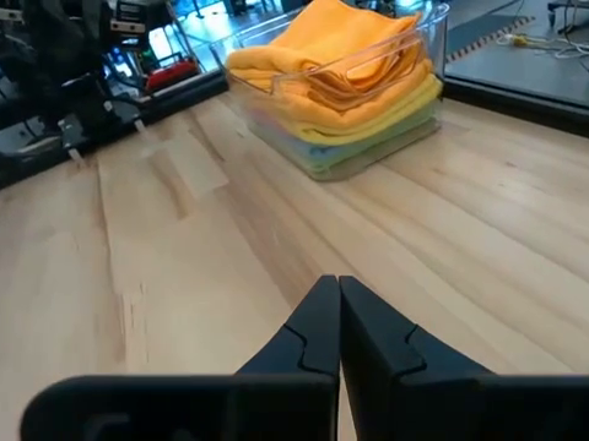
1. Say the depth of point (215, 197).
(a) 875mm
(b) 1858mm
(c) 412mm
c
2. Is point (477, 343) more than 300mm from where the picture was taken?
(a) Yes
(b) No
b
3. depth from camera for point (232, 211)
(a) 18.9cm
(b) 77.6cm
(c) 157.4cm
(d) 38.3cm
d
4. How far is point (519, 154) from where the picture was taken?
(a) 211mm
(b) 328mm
b
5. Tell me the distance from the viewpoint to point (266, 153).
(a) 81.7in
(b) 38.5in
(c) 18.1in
c
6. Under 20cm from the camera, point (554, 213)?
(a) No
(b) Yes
a
